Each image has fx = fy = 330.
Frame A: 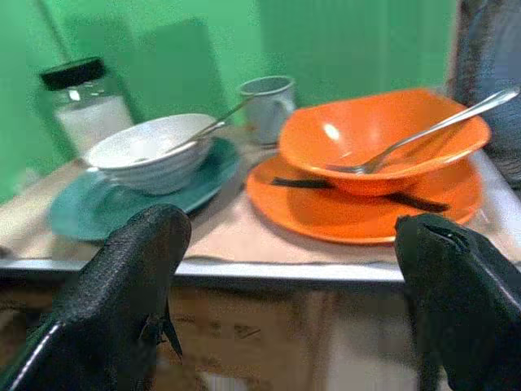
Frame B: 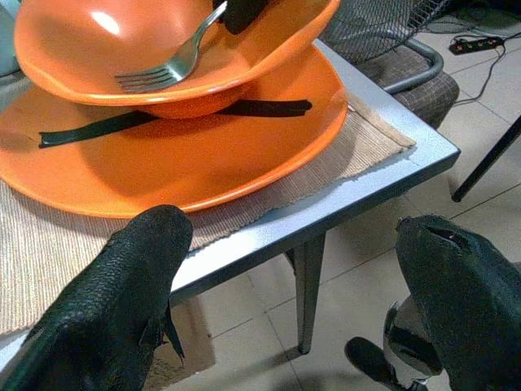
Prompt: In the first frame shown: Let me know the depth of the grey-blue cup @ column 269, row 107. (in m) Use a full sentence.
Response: The depth of the grey-blue cup @ column 269, row 107 is 0.431 m.

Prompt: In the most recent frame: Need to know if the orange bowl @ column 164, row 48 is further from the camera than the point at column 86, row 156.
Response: yes

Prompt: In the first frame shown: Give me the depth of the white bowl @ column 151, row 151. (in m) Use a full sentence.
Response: From where the picture was taken, the white bowl @ column 151, row 151 is about 0.438 m away.

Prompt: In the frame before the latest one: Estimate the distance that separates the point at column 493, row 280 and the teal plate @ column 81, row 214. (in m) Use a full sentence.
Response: Going straight from the point at column 493, row 280 to the teal plate @ column 81, row 214 covers 0.403 m.

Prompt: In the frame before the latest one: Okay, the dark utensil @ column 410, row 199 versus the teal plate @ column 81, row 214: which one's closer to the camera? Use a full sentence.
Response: Comparing how far the dark utensil @ column 410, row 199 and the teal plate @ column 81, row 214 are from the camera, the nearer is the dark utensil.

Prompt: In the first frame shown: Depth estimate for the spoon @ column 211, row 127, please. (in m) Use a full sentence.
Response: Relative to the camera, the spoon @ column 211, row 127 sits at a depth of 0.375 m.

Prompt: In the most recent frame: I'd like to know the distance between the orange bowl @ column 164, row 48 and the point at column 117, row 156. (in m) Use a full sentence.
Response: The distance of the orange bowl @ column 164, row 48 from the point at column 117, row 156 is about 0.104 m.

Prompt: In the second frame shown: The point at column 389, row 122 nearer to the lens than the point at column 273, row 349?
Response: yes

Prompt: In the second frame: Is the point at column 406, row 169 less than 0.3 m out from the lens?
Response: yes

